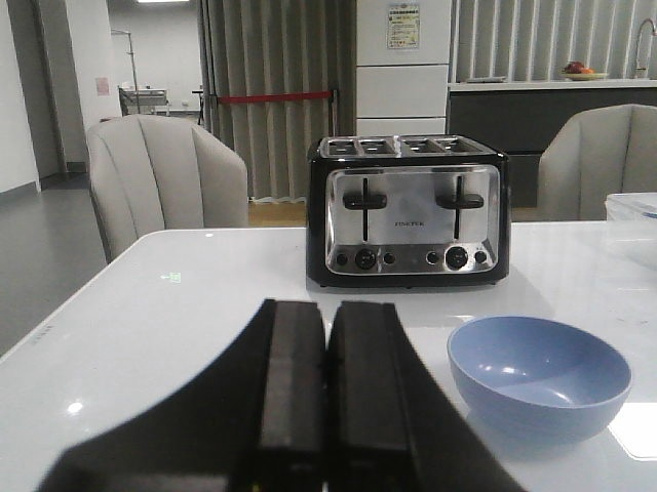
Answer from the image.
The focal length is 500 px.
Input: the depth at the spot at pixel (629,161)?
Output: About 1633 mm
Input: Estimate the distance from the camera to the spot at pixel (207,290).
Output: About 677 mm
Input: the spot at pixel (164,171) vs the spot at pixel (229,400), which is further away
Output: The spot at pixel (164,171)
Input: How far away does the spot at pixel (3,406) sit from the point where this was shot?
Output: About 442 mm
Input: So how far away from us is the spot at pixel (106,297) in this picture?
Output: About 661 mm
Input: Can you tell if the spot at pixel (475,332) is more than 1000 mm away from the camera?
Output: No
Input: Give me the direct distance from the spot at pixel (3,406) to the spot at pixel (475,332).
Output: About 421 mm
